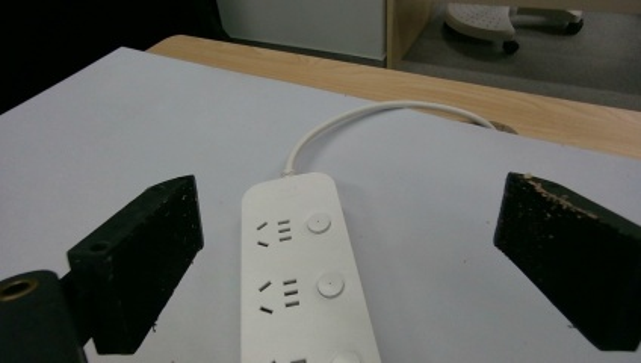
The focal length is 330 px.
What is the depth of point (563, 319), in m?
0.183
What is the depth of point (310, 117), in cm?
34.6
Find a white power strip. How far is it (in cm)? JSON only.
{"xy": [306, 324], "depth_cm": 16.8}
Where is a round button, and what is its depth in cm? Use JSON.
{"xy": [330, 283], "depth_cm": 18.0}
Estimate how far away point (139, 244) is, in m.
0.069
